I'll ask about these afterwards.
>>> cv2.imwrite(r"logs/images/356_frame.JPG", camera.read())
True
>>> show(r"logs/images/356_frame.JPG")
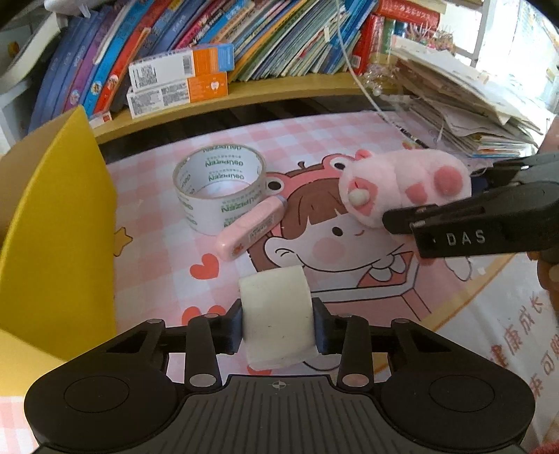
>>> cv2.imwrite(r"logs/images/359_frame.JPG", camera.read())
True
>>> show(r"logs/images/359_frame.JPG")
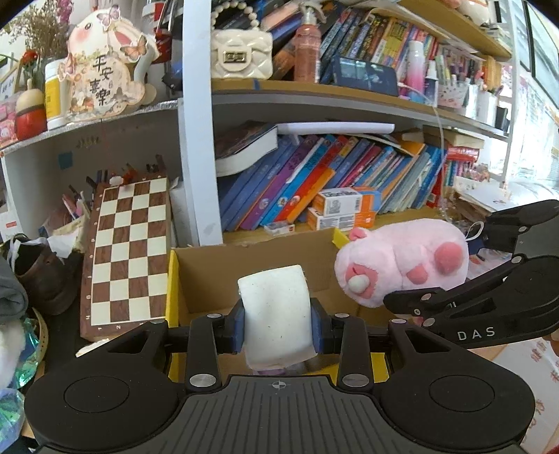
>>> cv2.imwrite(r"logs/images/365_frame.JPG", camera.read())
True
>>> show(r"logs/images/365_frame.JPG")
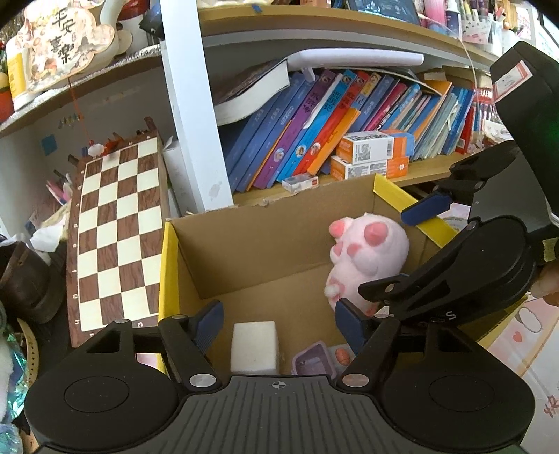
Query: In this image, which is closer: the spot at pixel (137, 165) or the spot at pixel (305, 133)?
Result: The spot at pixel (137, 165) is in front.
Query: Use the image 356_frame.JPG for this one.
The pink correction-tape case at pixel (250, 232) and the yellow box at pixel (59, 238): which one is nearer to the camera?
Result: The yellow box is nearer.
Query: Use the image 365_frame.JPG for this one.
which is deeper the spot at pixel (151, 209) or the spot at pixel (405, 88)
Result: The spot at pixel (405, 88) is further away.
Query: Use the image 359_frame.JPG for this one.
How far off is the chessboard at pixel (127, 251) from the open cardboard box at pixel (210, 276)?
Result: Around 5.3 inches.
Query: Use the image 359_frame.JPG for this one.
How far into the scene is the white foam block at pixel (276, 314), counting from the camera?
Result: About 5.2 inches.
